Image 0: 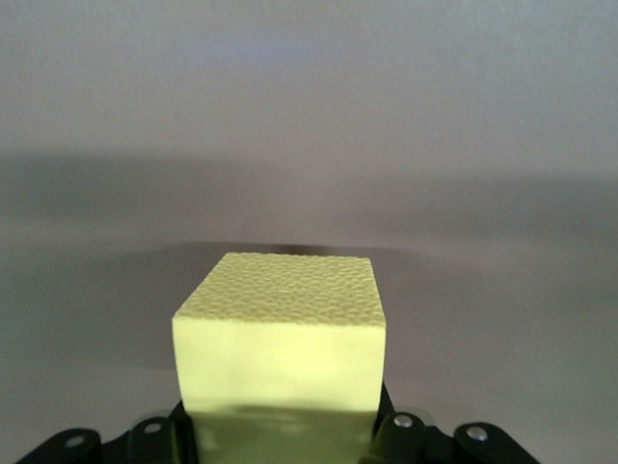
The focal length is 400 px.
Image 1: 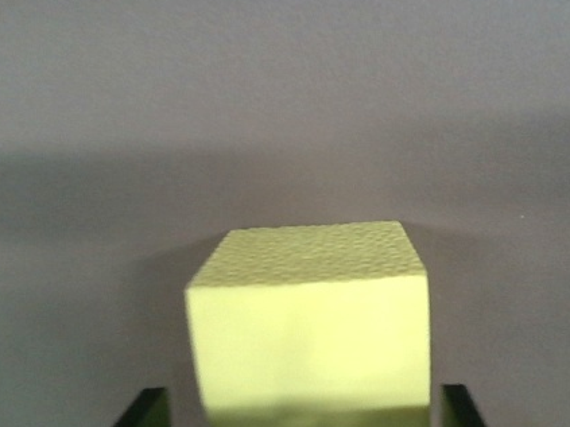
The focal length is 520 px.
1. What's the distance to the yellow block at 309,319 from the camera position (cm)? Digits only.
12.7
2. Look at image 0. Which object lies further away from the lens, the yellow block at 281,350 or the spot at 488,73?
spot at 488,73
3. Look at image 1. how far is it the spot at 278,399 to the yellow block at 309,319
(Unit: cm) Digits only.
2.3
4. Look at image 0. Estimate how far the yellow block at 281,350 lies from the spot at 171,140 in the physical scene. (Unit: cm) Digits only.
11.9
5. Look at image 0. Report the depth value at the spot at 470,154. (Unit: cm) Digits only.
18.5
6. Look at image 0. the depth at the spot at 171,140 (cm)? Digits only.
18.4
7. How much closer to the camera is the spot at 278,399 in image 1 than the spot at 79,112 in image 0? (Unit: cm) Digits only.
4.7
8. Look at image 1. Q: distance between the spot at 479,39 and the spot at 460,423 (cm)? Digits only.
11.4
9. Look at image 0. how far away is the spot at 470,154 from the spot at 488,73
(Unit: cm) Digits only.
3.6
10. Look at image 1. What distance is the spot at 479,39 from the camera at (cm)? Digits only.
15.9
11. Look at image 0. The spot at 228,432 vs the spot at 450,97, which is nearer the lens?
spot at 228,432
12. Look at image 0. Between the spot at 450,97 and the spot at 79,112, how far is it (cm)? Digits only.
16.8
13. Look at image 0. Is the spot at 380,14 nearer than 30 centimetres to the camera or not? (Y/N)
Y
